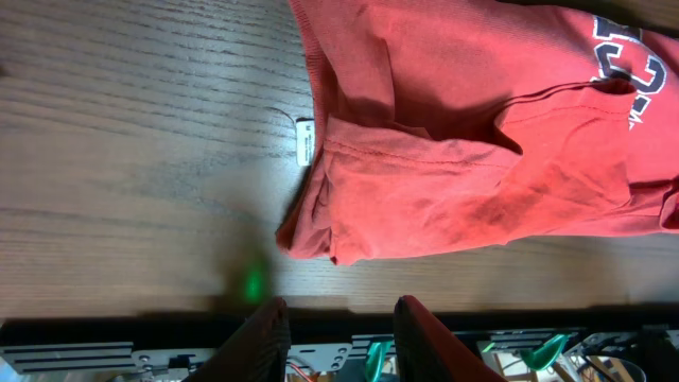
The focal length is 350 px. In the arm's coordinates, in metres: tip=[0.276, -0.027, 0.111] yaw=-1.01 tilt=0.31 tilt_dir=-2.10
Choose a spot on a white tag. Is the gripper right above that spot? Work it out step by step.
White tag: pixel (305, 126)
Spot straight below the gripper: (308, 102)
Error right in the picture ≈ -0.002 m
Error up in the picture ≈ -0.015 m
Picture right, in the arm's axes = (cos(yaw), sin(yaw)) = (cos(-1.01), sin(-1.01)) = (0.532, -0.847)
Picture up, in the arm's axes = (-sin(yaw), cos(yaw)) = (0.847, 0.532)
Move = error right × picture right + error up × picture up = -0.002 × (0.532, -0.847) + (-0.015) × (0.847, 0.532) = (-0.014, -0.006) m
New position = tip + move = (0.276, -0.027) + (-0.014, -0.006) = (0.262, -0.033) m
Distance to move = √((-0.014)² + (-0.006)²) = 0.015 m
Lined up (within 0.02 m)? 0.015 < 0.02, so yes
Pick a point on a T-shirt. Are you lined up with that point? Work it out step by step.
T-shirt: pixel (495, 105)
Spot straight below the gripper: (308, 102)
Error right in the picture ≈ 0.102 m
Error up in the picture ≈ 0.000 m
Picture right, in the arm's axes = (cos(yaw), sin(yaw)) = (cos(-1.01), sin(-1.01)) = (0.532, -0.847)
Picture up, in the arm's axes = (-sin(yaw), cos(yaw)) = (0.847, 0.532)
Move = error right × picture right + error up × picture up = 0.102 × (0.532, -0.847) + 0.000 × (0.847, 0.532) = (0.054, -0.086) m
New position = tip + move = (0.276, -0.027) + (0.054, -0.086) = (0.330, -0.113) m
Distance to move = √(0.054² + (-0.086)²) = 0.102 m
Lined up (within 0.02 m)? 0.102 ≥ 0.02, so no
